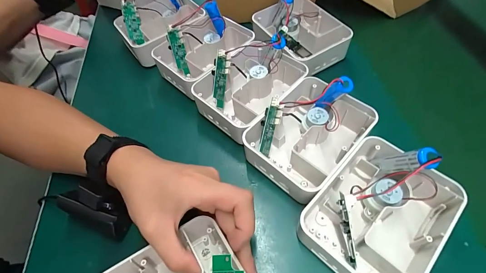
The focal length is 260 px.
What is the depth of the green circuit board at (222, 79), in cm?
32.7
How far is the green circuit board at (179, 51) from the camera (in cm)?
37.5
